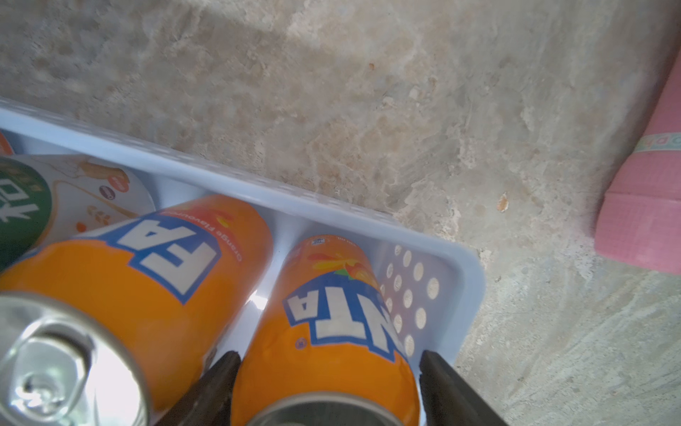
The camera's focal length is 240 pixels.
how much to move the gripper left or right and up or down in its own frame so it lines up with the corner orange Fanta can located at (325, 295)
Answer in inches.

left: 0.1 inches / up: 1.0 inches

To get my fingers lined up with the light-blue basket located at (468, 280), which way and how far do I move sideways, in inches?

right: 2.0 inches

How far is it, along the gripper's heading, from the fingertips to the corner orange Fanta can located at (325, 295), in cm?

0.7 centimeters

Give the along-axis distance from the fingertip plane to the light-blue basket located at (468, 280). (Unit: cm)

0.9 centimeters

